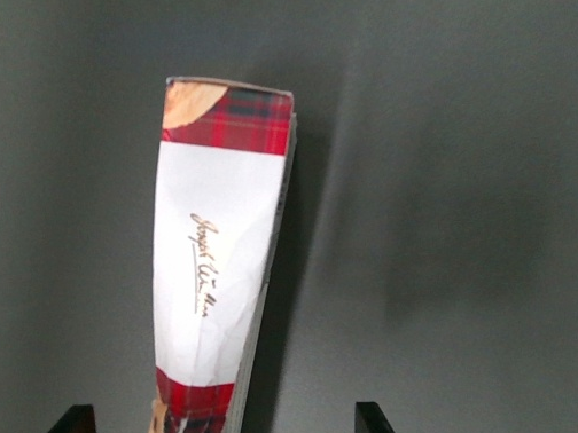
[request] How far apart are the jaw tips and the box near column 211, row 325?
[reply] About 0.04 m from the box near column 211, row 325.
